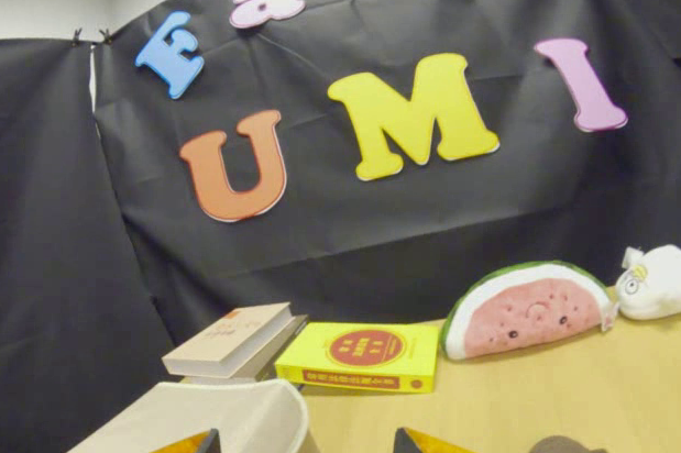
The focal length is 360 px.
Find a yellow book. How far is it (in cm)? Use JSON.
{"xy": [338, 355], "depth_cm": 56.8}
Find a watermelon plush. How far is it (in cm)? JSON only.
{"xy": [539, 300], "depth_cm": 48.2}
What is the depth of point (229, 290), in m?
1.03
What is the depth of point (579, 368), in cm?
40.8
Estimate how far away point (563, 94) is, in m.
0.60
